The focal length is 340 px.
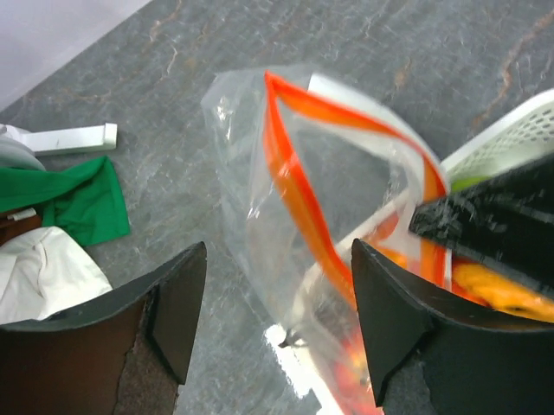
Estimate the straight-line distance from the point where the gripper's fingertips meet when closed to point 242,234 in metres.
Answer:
0.268

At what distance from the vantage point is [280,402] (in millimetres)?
366

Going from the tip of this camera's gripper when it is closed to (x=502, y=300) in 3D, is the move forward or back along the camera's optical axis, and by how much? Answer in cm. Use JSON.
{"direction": "forward", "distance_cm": 10.1}

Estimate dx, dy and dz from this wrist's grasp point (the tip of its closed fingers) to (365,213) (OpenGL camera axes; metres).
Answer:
(0.096, 0.013, -0.234)

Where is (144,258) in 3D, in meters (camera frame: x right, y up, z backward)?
(-0.177, -0.063, -0.435)

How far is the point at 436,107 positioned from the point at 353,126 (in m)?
0.283

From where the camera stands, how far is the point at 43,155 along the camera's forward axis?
48.9 centimetres

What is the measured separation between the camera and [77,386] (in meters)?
0.061

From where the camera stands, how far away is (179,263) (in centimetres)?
11.9

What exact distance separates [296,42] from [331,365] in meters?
0.385

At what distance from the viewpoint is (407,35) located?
410mm

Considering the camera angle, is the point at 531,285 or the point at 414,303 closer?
the point at 414,303

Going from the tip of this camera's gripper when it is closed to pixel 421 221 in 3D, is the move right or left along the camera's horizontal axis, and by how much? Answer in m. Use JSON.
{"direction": "right", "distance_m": 0.061}

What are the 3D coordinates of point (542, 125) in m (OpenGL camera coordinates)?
(0.243, 0.078, -0.314)

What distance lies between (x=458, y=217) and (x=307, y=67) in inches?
13.90

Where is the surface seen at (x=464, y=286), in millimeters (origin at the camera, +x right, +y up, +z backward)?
(142, -61, -263)

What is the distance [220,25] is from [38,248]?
38.0 centimetres

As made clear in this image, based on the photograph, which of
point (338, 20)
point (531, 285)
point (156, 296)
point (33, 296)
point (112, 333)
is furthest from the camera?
point (338, 20)

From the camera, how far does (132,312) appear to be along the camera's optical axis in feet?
0.259

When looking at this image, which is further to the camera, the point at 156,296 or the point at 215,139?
the point at 215,139

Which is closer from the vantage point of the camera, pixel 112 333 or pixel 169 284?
pixel 112 333

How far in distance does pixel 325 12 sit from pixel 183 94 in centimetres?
21.8

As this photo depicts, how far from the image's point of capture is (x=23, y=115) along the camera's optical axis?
0.527m

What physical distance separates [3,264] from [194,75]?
322 mm

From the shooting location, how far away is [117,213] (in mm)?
446

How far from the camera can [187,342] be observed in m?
0.123

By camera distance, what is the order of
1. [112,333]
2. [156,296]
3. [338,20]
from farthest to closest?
[338,20] > [156,296] > [112,333]
